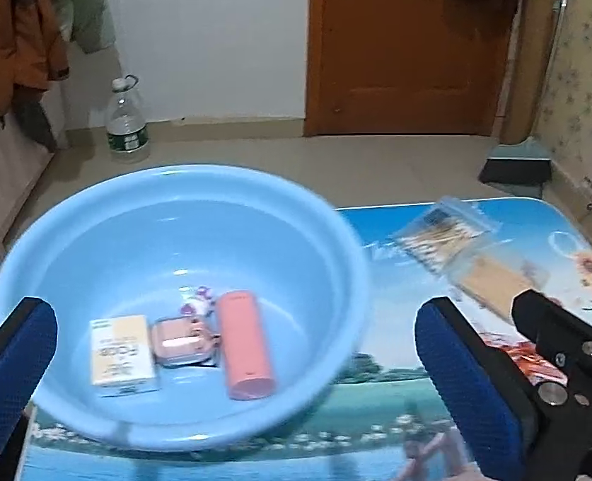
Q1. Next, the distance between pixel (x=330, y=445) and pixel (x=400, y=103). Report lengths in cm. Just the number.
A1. 168.7

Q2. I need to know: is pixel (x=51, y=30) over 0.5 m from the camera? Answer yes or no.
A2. Yes

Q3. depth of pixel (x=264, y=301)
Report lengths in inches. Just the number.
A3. 15.0

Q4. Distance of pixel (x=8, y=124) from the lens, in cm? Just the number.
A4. 105.8

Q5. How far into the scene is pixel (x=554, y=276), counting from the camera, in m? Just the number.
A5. 0.428

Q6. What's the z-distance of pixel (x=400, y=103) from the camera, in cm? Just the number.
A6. 175.4

